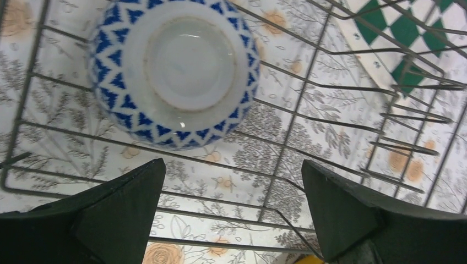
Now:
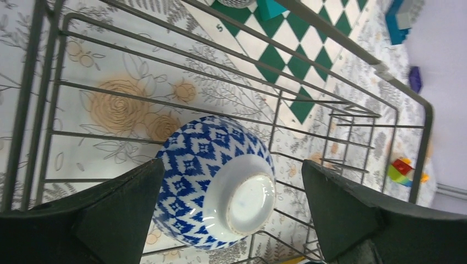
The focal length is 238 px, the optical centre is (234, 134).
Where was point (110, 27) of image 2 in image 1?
out of view
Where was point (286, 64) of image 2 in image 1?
[388, 26]
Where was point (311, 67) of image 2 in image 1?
[419, 38]
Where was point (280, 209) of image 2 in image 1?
hidden
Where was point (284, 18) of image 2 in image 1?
out of view
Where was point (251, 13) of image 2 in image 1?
out of view
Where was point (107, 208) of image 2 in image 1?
on the gripper
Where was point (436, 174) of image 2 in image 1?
out of view
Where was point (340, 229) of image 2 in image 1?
on the gripper
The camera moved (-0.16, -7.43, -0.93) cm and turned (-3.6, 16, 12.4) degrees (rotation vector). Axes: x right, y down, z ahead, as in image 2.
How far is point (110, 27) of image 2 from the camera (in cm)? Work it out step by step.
In image 1: out of view, so can't triangulate
Depth: about 17.0 cm
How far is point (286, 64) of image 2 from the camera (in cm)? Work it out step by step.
In image 1: (388, 26)
Lens distortion: small
With the camera's turn undone = (388, 26) rotated by (3.6, -16, -12.4) degrees = (285, -1)
Disparity in y = -1 - 64 = -65 px
Pixels from centre = -1 - 134 = -135 px
Depth = (focal length * move down - pixels from centre * move ahead) / disparity = (238 * (-7.43) - (-135) * (-0.93)) / (-65) = (-1768.34 - 125.55) / (-65) = -1893.89 / (-65) = 29.1 cm
